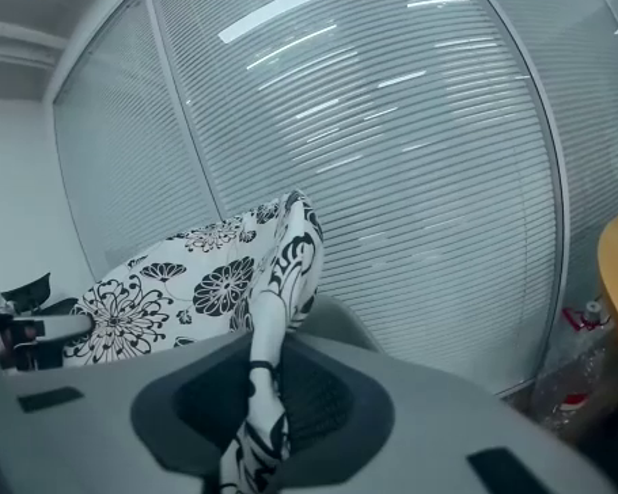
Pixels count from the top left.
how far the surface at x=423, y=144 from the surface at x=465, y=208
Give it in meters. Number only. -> 0.134
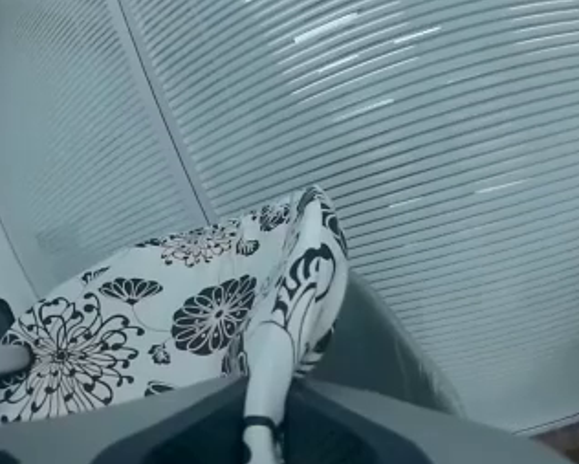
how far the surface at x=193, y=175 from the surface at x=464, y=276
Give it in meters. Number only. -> 0.437
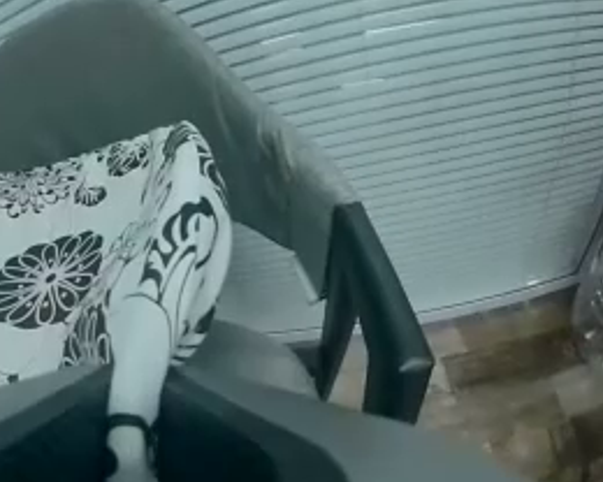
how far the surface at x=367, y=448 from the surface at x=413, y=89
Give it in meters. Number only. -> 0.556
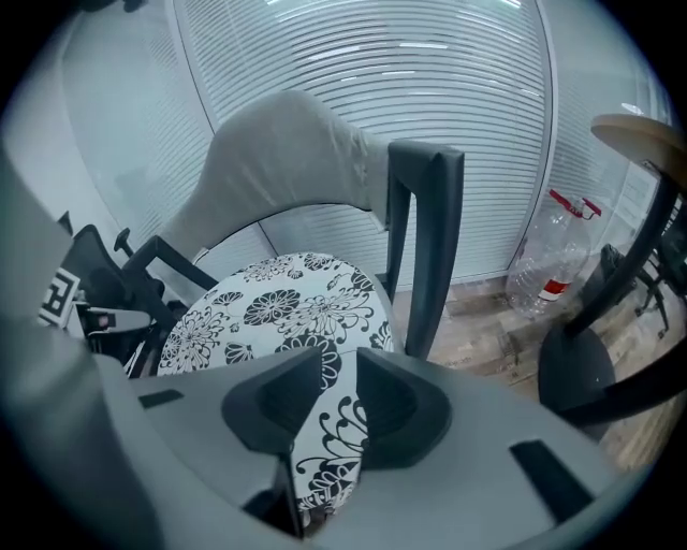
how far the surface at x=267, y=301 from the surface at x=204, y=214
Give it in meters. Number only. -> 0.287
